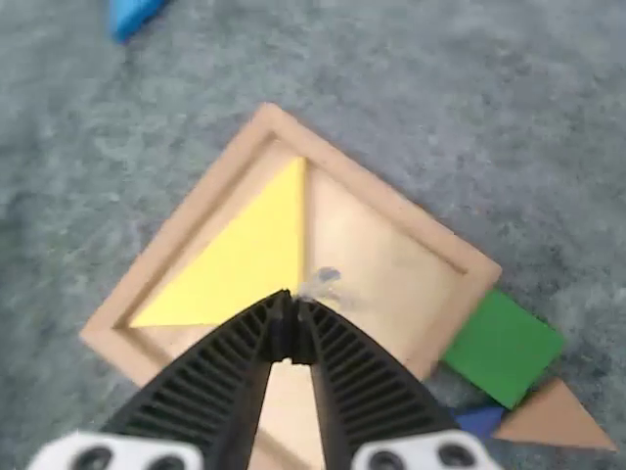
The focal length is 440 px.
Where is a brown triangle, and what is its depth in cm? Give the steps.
Location: (553, 420)
Edge pixels: (555, 446), (562, 381)
Size in pixels = sqrt((562 - 555)^2 + (446 - 381)^2) = 65 px
Actual size ≈ 2.6 cm
Depth = focal length * actual size / size in pixels = 440 * 2.6 / 65 = 17.6 cm
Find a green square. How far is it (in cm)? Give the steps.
Location: (501, 345)
Edge pixels: (466, 322), (540, 375)
Size in pixels = sqrt((540 - 466)^2 + (375 - 322)^2) = 91 px
Actual size ≈ 3.5 cm
Depth = focal length * actual size / size in pixels = 440 * 3.5 / 91 = 16.9 cm
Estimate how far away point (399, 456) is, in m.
0.07
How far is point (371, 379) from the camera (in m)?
0.09
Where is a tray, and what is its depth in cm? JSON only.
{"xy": [174, 228], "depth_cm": 19.6}
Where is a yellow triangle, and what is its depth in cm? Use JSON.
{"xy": [240, 258], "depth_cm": 19.4}
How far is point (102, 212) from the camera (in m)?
0.20
